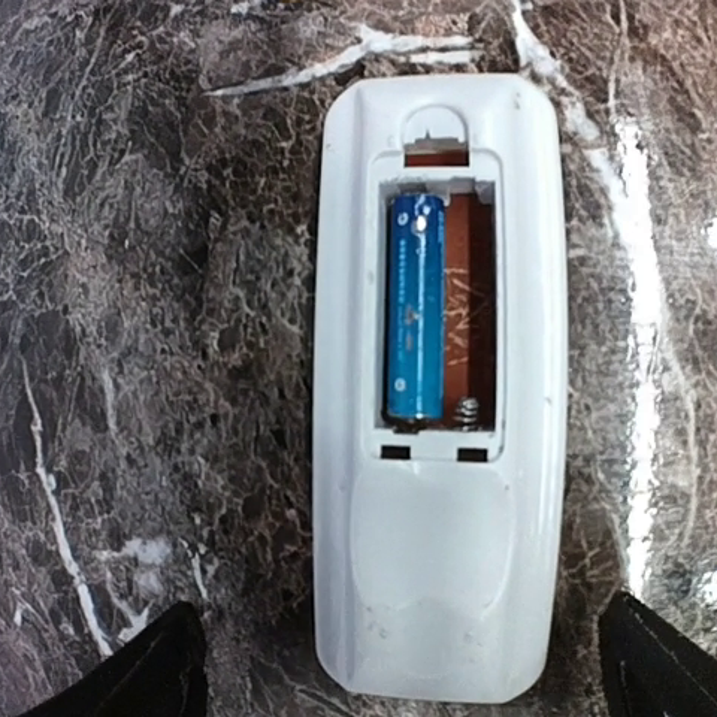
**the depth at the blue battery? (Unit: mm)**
about 92 millimetres

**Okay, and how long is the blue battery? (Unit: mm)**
about 42 millimetres

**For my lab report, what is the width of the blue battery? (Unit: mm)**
about 10 millimetres

